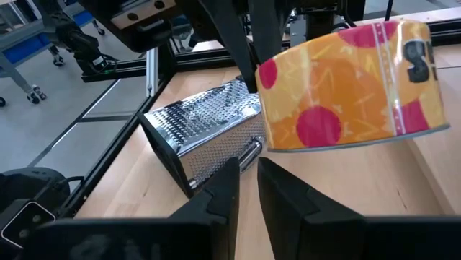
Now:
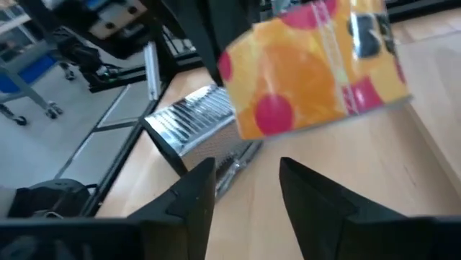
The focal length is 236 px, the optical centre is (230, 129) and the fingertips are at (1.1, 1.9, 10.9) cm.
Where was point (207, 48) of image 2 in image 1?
[243, 52]
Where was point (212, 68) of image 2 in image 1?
[247, 74]
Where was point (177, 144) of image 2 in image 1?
[176, 144]
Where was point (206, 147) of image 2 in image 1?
[205, 151]
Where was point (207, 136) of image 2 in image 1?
[207, 140]
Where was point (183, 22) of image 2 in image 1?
[218, 24]
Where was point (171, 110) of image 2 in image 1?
[172, 109]
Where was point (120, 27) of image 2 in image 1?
[141, 20]
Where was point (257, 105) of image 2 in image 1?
[301, 116]
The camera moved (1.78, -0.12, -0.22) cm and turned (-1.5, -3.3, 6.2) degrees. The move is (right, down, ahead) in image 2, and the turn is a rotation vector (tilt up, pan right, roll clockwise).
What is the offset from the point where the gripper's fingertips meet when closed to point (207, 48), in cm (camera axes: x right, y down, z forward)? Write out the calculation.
Match in image 1: (243, 52)
Lens distortion: small
Corrected for the turn = (243, 52) rotated by (1.5, 3.3, -6.2) degrees = (248, 43)
Shift in x = 248 - 207 = 41 px
Pixels from centre = 248 - 230 = 18 px
Depth = (focal length * move right - pixels from centre * move ahead) / shift = (236 * 1.78 - 18 * (-0.22)) / 41 = (420.08 - (-3.96)) / 41 = 424.04 / 41 = 10.3 cm
Right of the camera = (x - centre x) * depth / focal length = (207 - 230) * 10.3 / 236 = -1.0 cm
Down from the camera = (y - centre y) * depth / focal length = (48 - 129) * 10.3 / 236 = -3.5 cm
Offset = (right, down, depth) - fingertips = (-1.0, -3.5, 10.3) - (1.1, 1.9, 10.9) = (-2.1, -5.4, -0.6) cm
Is that point where the fingertips would close? no
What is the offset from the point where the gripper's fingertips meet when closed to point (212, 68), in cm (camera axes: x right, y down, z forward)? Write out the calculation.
Match in image 1: (247, 74)
Lens distortion: small
Corrected for the turn = (247, 74) rotated by (1.5, 3.3, -6.2) degrees = (254, 65)
Shift in x = 254 - 212 = 42 px
Pixels from centre = 254 - 230 = 24 px
Depth = (focal length * move right - pixels from centre * move ahead) / shift = (236 * 1.78 - 24 * (-0.22)) / 42 = (420.08 - (-5.28)) / 42 = 425.36 / 42 = 10.1 cm
Right of the camera = (x - centre x) * depth / focal length = (212 - 230) * 10.1 / 236 = -0.8 cm
Down from the camera = (y - centre y) * depth / focal length = (68 - 129) * 10.1 / 236 = -2.6 cm
Offset = (right, down, depth) - fingertips = (-0.8, -2.6, 10.1) - (1.1, 1.9, 10.9) = (-1.9, -4.5, -0.8) cm
Is that point where the fingertips would close? no
